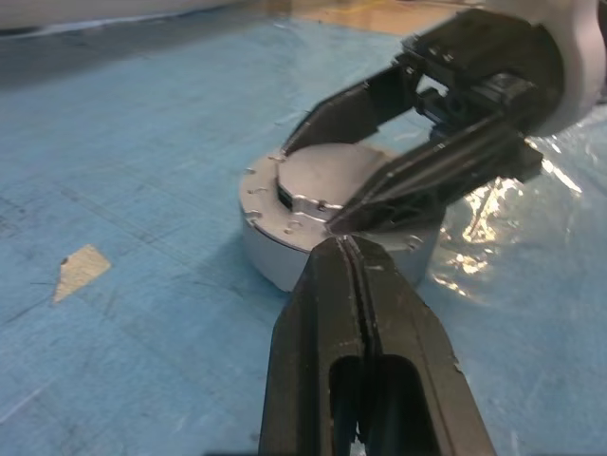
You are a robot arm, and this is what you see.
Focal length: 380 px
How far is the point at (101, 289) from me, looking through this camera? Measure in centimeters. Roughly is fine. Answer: around 17 cm
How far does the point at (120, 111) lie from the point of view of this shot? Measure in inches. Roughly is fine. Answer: around 13 in
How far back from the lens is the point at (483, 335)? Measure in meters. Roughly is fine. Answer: around 0.15 m
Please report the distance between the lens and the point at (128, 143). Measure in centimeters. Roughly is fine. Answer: around 28 cm
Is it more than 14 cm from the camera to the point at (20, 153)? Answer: yes
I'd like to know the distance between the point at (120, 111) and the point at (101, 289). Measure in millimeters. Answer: around 217 mm
